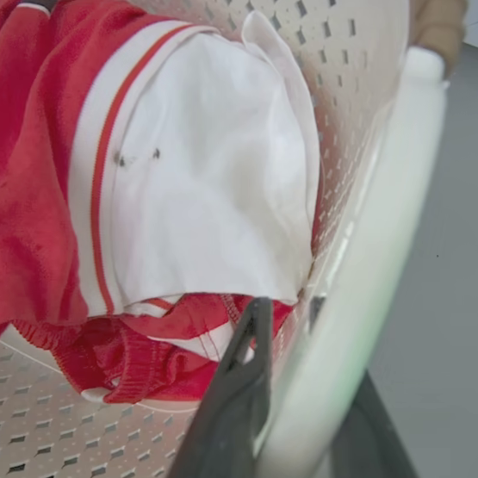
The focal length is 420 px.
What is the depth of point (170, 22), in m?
0.195
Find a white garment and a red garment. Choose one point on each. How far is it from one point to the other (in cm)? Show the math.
White garment: at (210, 214), depth ≈ 18.3 cm
Red garment: at (7, 68), depth ≈ 18.3 cm
Offset in the image plane ≈ 11.2 cm
Depth offset = 18.3 − 18.3 = 0.0 cm
Straight-line distance = √(offset in the image plane² + depth offset²) = √(11.2² + 0.0²) = 11.2 cm
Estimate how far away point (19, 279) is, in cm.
17.9
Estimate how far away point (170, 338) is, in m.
0.207
